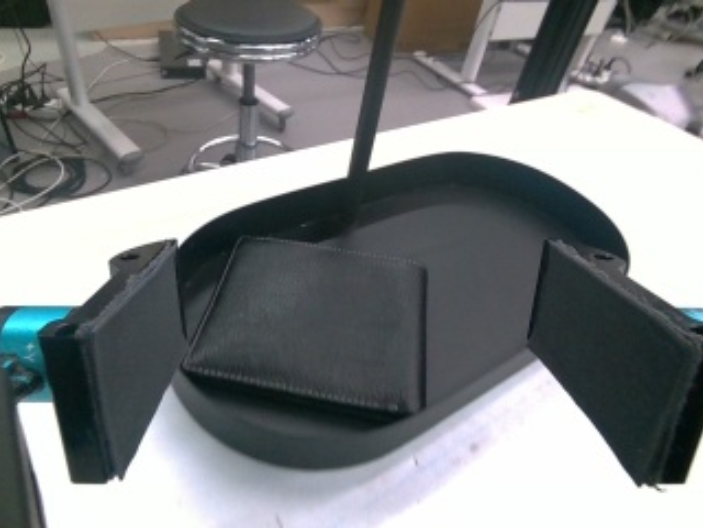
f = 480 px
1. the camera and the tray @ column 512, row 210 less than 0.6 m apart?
yep
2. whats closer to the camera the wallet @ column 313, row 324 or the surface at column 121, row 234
the wallet @ column 313, row 324
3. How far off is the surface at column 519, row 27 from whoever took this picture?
2.089 m
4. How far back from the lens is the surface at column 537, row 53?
1.251 m
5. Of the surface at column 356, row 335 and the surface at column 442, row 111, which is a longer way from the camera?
the surface at column 442, row 111
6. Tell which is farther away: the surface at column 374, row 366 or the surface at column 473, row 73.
the surface at column 473, row 73
